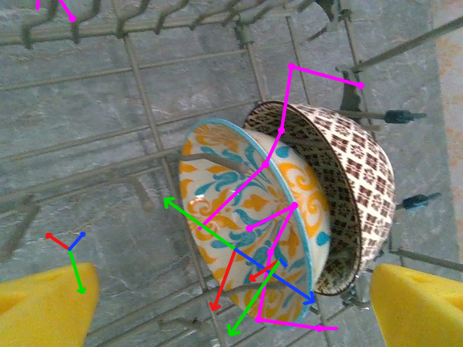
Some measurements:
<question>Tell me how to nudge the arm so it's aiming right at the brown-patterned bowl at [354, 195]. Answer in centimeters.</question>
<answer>5.2cm to the right; 0.9cm up</answer>
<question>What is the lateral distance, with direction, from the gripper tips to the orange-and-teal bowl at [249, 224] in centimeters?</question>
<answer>1.1cm to the right</answer>
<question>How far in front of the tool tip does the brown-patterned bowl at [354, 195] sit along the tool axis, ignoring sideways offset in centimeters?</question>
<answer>3.7cm</answer>
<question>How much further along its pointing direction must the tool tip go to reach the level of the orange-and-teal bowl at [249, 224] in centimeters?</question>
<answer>10.0cm</answer>
